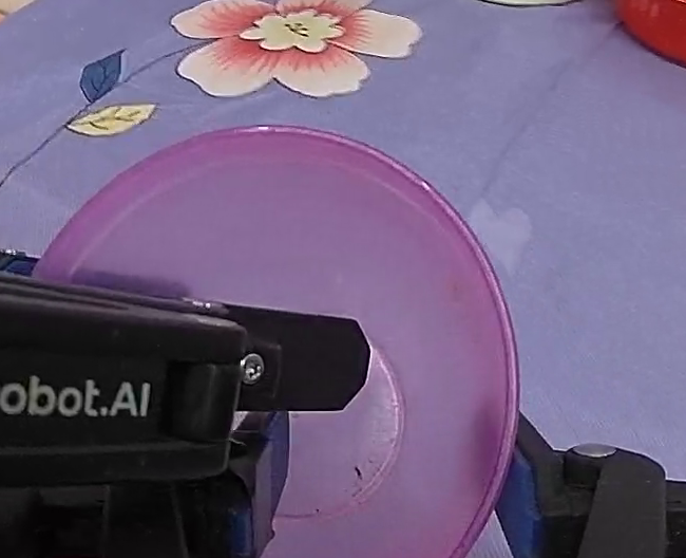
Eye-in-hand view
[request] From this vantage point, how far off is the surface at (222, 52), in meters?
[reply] 0.473 meters
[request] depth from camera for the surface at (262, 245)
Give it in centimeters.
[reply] 15.1 centimeters
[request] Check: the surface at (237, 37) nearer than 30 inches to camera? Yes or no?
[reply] yes
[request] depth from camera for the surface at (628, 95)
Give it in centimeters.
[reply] 44.5 centimeters
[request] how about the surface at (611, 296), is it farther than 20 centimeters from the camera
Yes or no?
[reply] yes
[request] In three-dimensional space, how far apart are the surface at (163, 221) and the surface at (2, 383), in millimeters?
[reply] 84 millimeters
